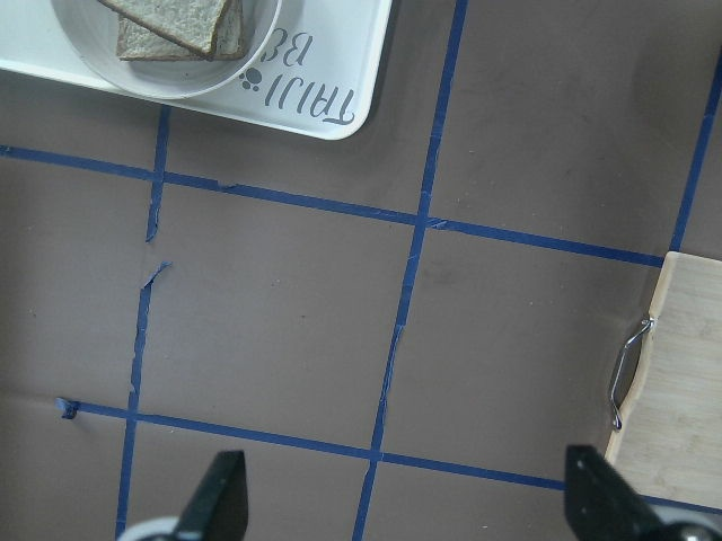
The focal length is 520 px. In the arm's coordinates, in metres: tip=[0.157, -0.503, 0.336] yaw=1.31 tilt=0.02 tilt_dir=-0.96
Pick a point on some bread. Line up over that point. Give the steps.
Bread: at (139, 44)
Spot straight below the gripper: (383, 292)
Error right in the image ≈ -0.206 m
Error up in the image ≈ 0.219 m
Image right, in the arm's axes = (cos(yaw), sin(yaw)) = (cos(1.31), sin(1.31)) = (0.258, 0.966)
Image up, in the arm's axes = (-sin(yaw), cos(yaw)) = (-0.966, 0.258)
Move = error right × image right + error up × image up = -0.206 × (0.258, 0.966) + 0.219 × (-0.966, 0.258) = (-0.265, -0.142) m
New position = tip + move = (0.157, -0.503) + (-0.265, -0.142) = (-0.108, -0.645) m
Length of the move = √((-0.265)² + (-0.142)²) = 0.301 m
Lined up before the move (within 0.02 m)? 0.301 ≥ 0.02, so no
